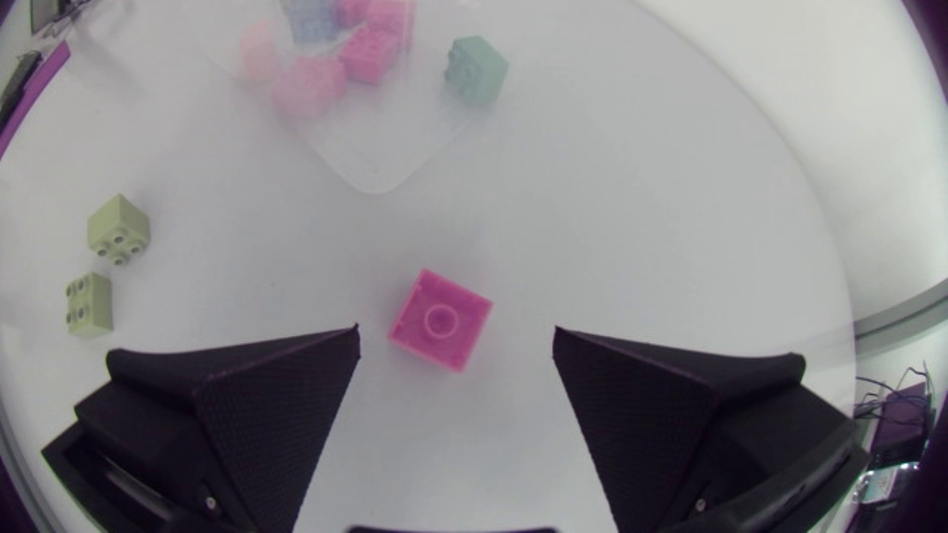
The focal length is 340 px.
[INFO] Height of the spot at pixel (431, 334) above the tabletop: 21 mm
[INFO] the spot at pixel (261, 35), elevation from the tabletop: 34 mm
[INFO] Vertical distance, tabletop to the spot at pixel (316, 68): 22 mm
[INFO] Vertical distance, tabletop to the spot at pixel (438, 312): 21 mm
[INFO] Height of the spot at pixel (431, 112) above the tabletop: 0 mm
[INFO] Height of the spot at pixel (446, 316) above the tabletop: 21 mm
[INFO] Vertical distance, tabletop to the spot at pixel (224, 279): 0 mm
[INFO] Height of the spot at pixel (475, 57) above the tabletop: 35 mm
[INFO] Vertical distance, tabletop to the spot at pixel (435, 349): 21 mm
